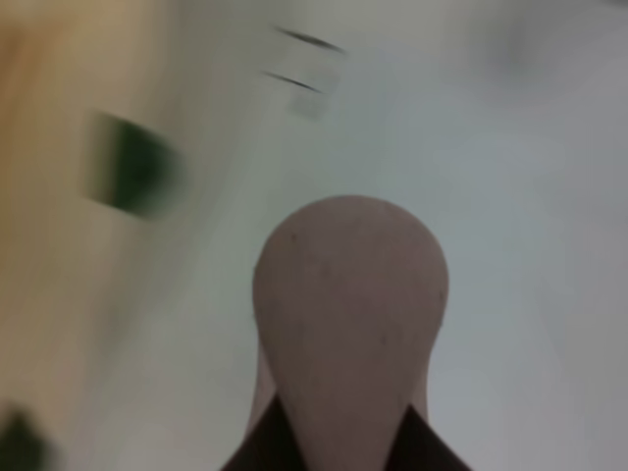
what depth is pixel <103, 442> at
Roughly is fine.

about 0.36 metres

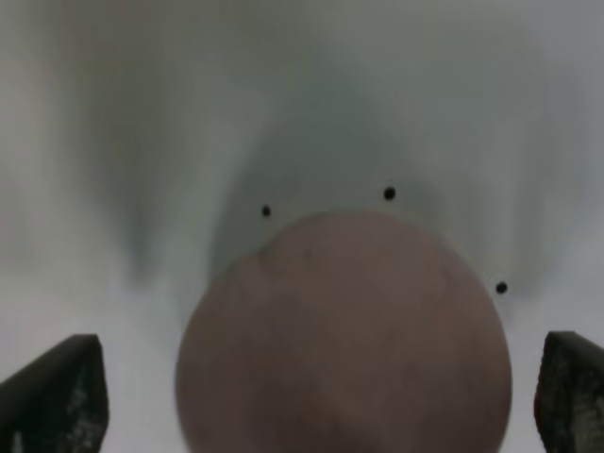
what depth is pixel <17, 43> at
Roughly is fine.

about 0.13 metres

